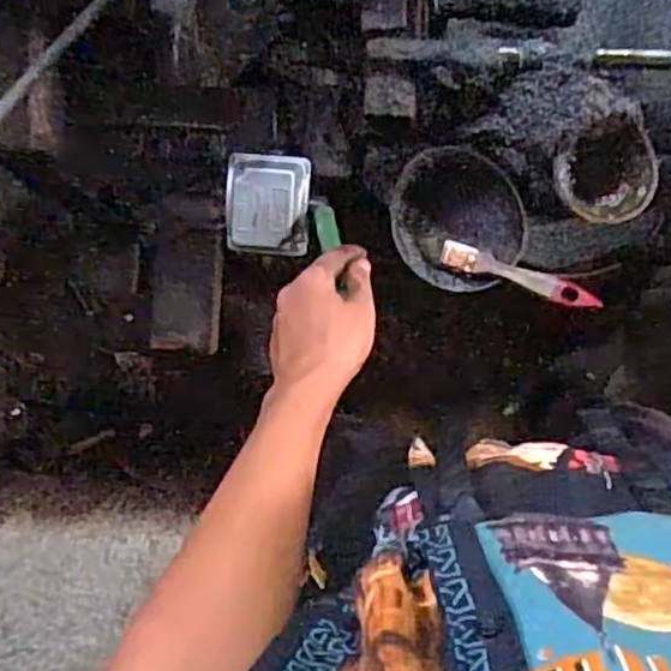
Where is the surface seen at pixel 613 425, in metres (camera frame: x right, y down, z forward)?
(0.211, 0.068, 0.563)

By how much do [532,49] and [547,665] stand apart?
45.3 centimetres

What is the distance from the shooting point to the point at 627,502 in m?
0.432

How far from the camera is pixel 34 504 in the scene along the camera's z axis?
51.19 inches

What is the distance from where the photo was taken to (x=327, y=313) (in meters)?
0.518

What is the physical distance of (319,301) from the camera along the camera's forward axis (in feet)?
1.726

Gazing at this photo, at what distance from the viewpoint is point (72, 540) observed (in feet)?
3.904

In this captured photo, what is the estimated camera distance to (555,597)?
30.8 cm

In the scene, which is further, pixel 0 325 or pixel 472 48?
pixel 0 325

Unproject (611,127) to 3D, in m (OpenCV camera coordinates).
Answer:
(0.218, -0.164, 0.578)

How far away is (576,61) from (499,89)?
6.0 cm

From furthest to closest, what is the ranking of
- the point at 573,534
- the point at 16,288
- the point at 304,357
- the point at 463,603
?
the point at 16,288, the point at 304,357, the point at 573,534, the point at 463,603

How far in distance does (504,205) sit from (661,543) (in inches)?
15.15

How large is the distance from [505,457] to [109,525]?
93.3 cm

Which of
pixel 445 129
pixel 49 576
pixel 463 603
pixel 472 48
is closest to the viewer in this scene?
pixel 463 603

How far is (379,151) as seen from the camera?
65.2 cm

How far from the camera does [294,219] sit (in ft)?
2.153

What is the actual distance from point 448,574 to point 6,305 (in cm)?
124.1

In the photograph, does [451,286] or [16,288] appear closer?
[451,286]

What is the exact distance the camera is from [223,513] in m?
0.405

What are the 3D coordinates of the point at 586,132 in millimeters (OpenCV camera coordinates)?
(197, -159, 576)

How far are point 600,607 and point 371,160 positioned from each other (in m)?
0.457

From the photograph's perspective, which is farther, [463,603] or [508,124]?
[508,124]
